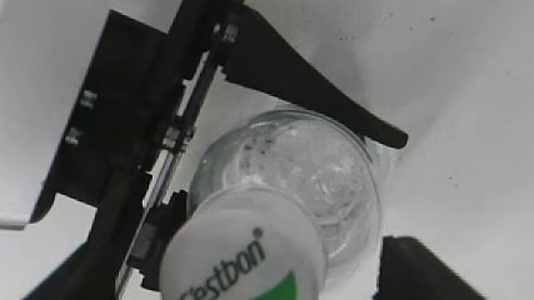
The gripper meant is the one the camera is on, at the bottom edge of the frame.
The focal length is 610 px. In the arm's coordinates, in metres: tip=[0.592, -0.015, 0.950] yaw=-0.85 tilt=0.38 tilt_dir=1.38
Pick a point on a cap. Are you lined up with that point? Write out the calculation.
Cap: at (243, 288)
Spot straight below the gripper: (248, 285)
Error right in the picture ≈ 0.002 m
Error up in the picture ≈ 0.005 m
Picture right, in the arm's axes = (cos(yaw), sin(yaw)) = (cos(-0.85), sin(-0.85)) = (0.660, -0.751)
Picture up, in the arm's axes = (-sin(yaw), cos(yaw)) = (0.751, 0.660)
Move = error right * picture right + error up * picture up = 0.002 * (0.660, -0.751) + 0.005 * (0.751, 0.660) = (0.005, 0.002) m
New position = tip + move = (0.592, -0.015) + (0.005, 0.002) = (0.597, -0.013) m
Distance to move = sqrt(0.005^2 + 0.002^2) = 0.005 m
Lined up (within 0.02 m)? 0.005 < 0.02, so yes
